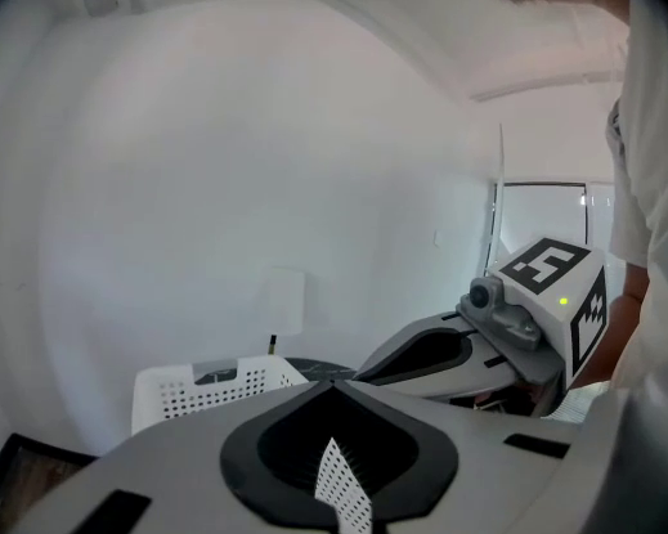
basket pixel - <207, 394>
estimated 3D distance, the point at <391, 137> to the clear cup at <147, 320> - clear cup not visible
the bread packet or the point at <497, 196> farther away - not in frame
